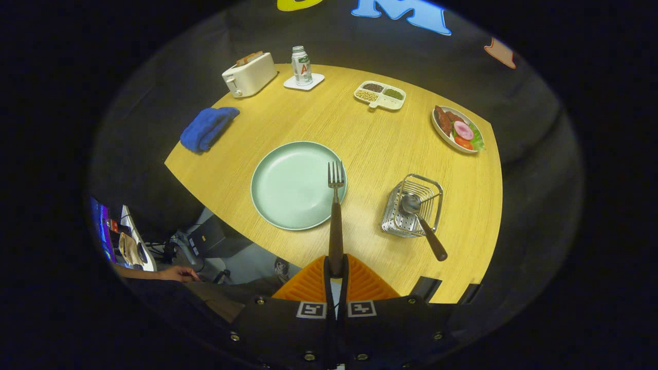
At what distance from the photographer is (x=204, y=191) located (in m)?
0.353

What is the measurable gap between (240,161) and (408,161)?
412mm

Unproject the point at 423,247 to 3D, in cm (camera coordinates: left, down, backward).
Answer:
(-18.0, 12.9, -28.4)

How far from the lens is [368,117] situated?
1.372ft

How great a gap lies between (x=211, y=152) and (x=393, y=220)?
0.522 meters

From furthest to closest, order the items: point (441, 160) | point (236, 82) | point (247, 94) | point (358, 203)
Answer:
1. point (247, 94)
2. point (236, 82)
3. point (441, 160)
4. point (358, 203)

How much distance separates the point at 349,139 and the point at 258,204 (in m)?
0.271

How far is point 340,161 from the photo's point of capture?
333mm

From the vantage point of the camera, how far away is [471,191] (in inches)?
12.56

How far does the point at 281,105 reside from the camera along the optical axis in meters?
0.458

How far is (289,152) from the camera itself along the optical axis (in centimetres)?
36.3

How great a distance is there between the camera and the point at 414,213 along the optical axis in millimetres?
286

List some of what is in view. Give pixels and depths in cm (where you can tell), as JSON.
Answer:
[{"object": "bottle", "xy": [302, 65]}, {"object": "divided tray", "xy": [380, 95], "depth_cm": 43.8}, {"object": "green plate", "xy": [288, 185], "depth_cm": 34.5}, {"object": "food dish", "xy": [457, 129], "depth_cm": 36.4}, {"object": "fork", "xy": [335, 216]}, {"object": "toaster", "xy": [250, 75]}]

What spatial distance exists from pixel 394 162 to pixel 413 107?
27.9 cm

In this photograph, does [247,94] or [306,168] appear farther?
[247,94]

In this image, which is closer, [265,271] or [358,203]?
[358,203]

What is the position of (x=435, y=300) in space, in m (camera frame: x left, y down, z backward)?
(-0.219, 0.268, -0.232)

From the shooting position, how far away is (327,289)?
0.087m
